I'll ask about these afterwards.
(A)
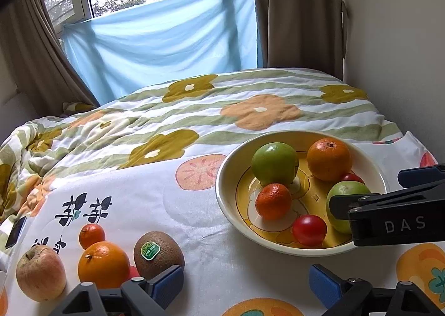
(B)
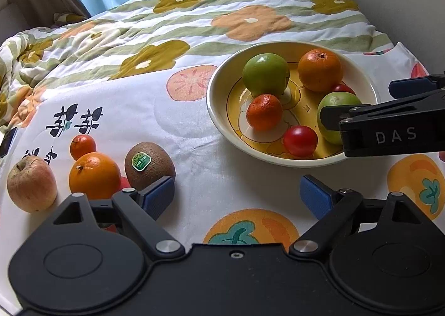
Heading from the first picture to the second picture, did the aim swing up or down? down
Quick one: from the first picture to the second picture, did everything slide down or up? up
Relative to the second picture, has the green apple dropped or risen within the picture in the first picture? dropped
